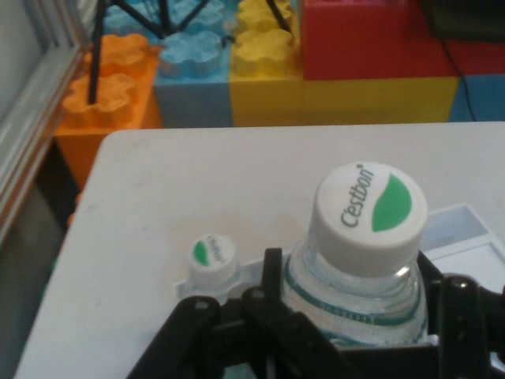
- Where in 3D space is the bottle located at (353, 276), relative to the camera? Use the camera axes x right, y down, z forward and give the answer in inches.
= (1.2, 1.0, 5.7)
